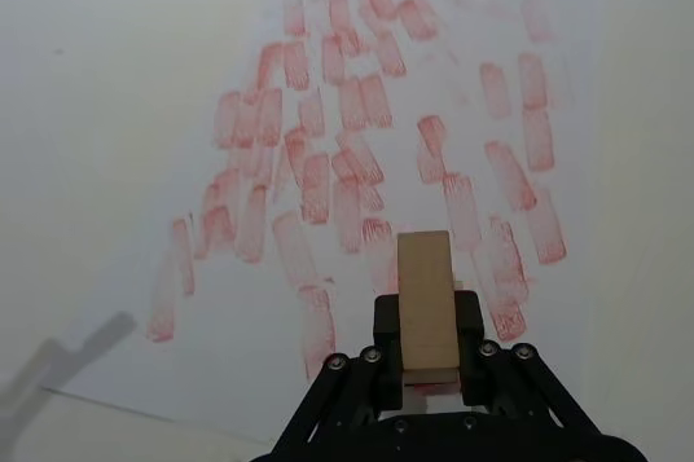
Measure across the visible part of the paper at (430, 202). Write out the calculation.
Actual span ≈ 21.0 cm
Edge pixels: (159, 187), (588, 211)
Span in the image = √((588 - 159)² + (211 - 187)²) = 430 px
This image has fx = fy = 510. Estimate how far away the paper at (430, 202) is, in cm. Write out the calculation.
Distance = focal length · actual span / span in the image = 510 · 21.0 / 430 = 24.9 cm
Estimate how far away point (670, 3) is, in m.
0.29
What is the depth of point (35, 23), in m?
0.35
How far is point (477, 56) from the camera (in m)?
0.29
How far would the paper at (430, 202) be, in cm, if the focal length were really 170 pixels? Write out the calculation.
Distance = focal length · actual span / span in the image = 170 · 21.0 / 430 = 8.3 cm
